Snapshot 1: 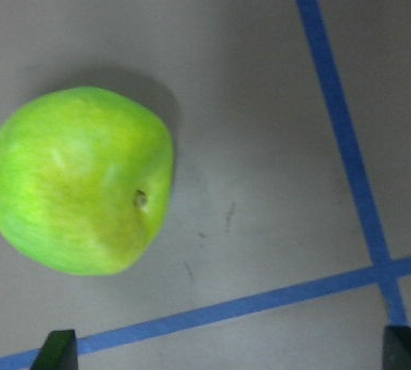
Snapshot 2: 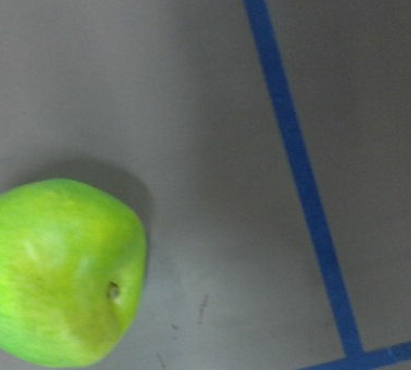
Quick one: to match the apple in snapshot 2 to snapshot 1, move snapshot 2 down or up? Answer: up
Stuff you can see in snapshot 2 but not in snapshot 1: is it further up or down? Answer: up
